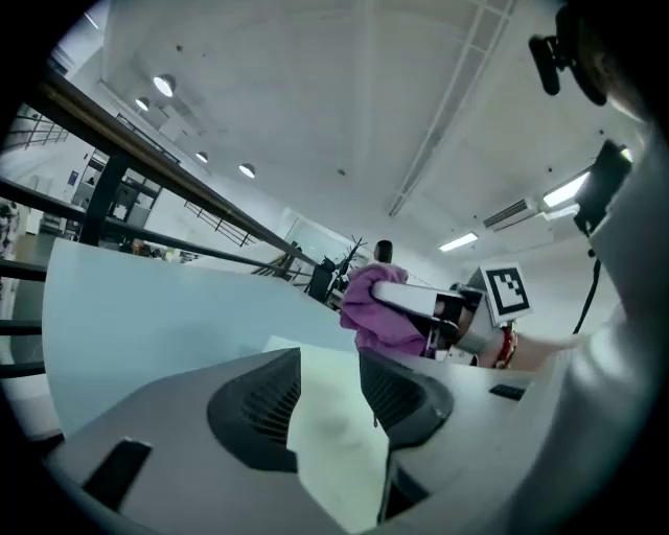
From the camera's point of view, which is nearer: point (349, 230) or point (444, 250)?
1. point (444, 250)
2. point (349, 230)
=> 1
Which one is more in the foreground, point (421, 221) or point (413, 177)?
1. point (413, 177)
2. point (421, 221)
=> 1
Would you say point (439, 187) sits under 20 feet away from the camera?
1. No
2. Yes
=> 2
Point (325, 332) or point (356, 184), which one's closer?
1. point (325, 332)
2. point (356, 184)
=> 1
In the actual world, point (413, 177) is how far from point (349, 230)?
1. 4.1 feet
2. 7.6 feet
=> 2
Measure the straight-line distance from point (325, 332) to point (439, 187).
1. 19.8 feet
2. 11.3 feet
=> 2
